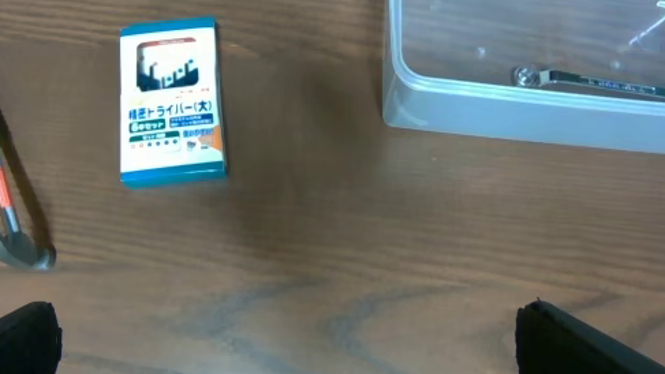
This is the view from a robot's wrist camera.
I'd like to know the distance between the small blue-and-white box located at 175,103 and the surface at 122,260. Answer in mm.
124 millimetres.

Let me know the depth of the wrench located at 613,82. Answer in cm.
39.3 centimetres.

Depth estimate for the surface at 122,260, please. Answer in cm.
31.8 centimetres.

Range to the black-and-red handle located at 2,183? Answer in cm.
29.8 centimetres.

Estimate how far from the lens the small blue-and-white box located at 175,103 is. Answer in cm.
33.1 centimetres.

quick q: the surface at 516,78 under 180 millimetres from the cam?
No.

